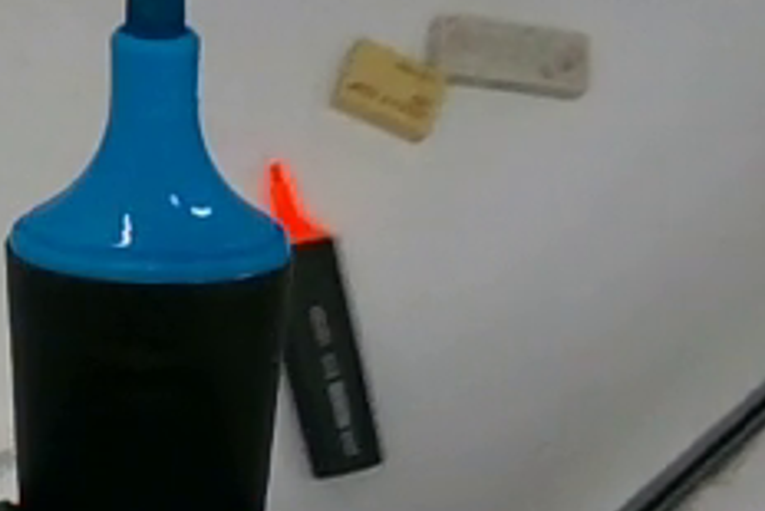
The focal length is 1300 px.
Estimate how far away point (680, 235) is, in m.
0.445
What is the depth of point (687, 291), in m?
0.443
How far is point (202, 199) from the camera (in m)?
0.120
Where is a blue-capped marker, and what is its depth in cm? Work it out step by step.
Position in the image: (143, 275)
Edges: (14, 384), (275, 384)
Size in pixels = 275 - 14 = 261 px
Real size ≈ 2.6 cm
Distance = focal length · real size / size in pixels = 1300 · 2.6 / 261 = 13.0 cm
